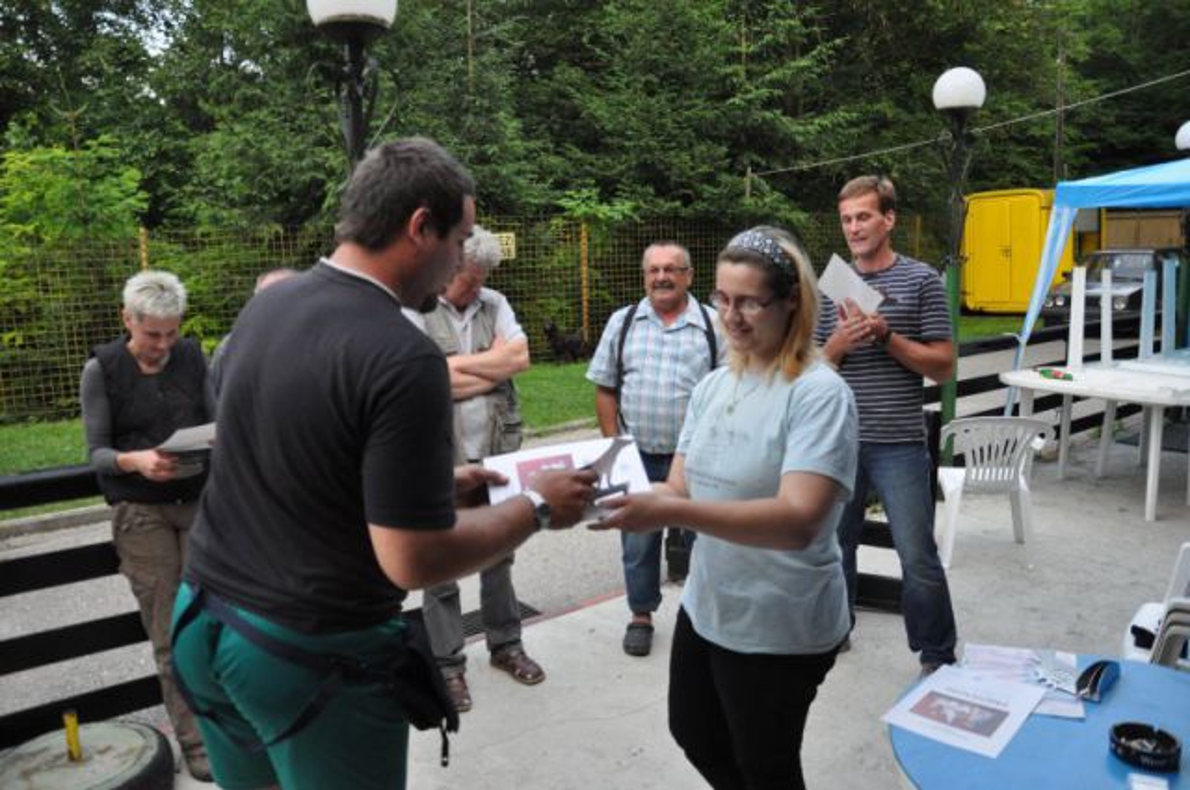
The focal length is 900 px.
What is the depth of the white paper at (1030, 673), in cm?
260.4
